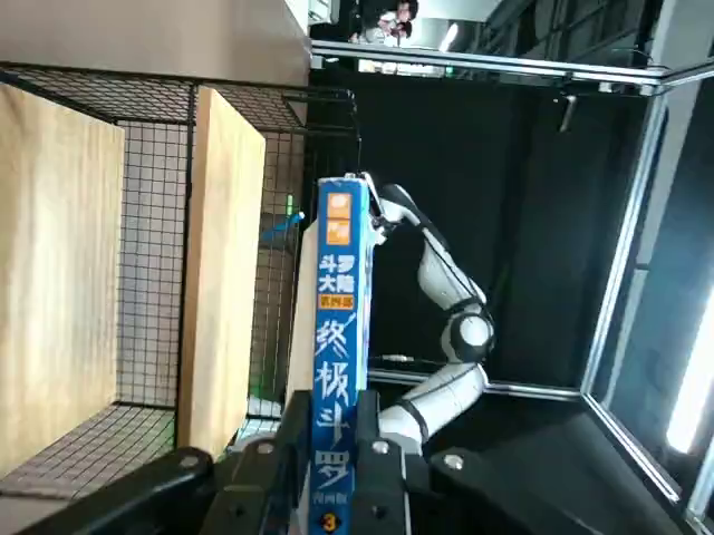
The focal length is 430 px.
[request] Of the two, the plank seen at <224, 256> and the point at <407, 330>, which is closest to the camera?
[reply] The plank seen at <224, 256>
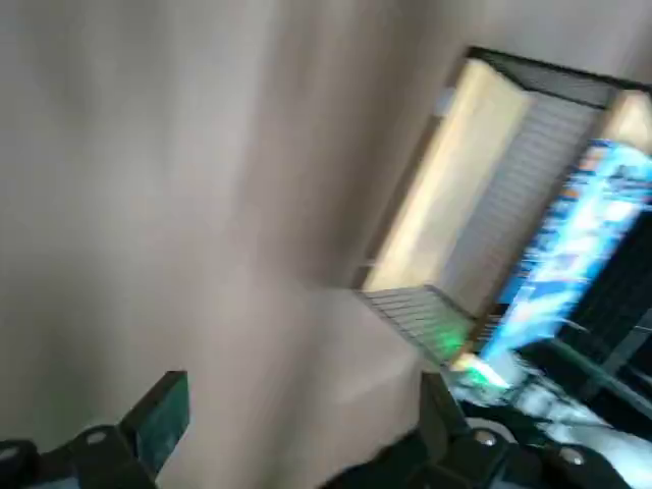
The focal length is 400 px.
[request] Of the two, the book seen at <565, 246> and the point at <437, 404>, which is closest to the camera?
[reply] The point at <437, 404>
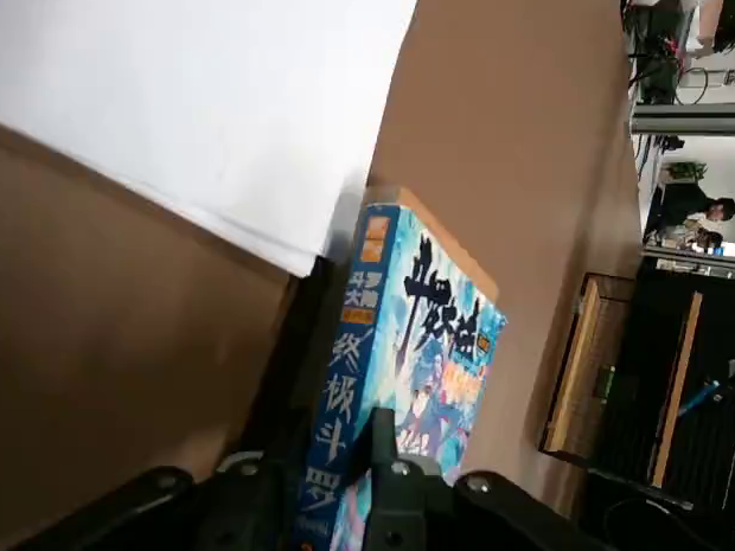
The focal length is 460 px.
[request] Of the two, the book seen at <423, 347> and the point at <180, 338>, which is closest to the camera?
[reply] The point at <180, 338>
